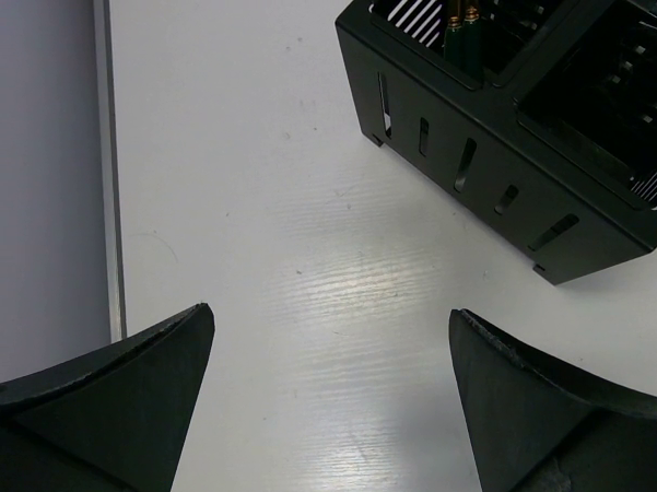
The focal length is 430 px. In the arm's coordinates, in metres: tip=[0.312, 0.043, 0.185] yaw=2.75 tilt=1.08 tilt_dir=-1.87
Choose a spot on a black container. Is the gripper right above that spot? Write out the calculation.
Black container: pixel (567, 152)
Spot straight below the gripper: (378, 333)
Offset right in the image ~ 0.099 m
Offset up in the image ~ 0.078 m
Image right, in the arm's axes = (cos(yaw), sin(yaw)) = (cos(2.75), sin(2.75)) = (-0.924, 0.382)
Image up, in the arm's axes = (-sin(yaw), cos(yaw)) = (-0.382, -0.924)
Move = offset right * image right + offset up * image up = 0.099 * (-0.924, 0.382) + 0.078 * (-0.382, -0.924) = (-0.121, -0.034) m
New position = tip + move = (0.312, 0.043) + (-0.121, -0.034) = (0.191, 0.009) m
Length of the move = sqrt((-0.121)**2 + (-0.034)**2) = 0.126 m
Lined up (within 0.02 m)? 0.126 >= 0.02, so no
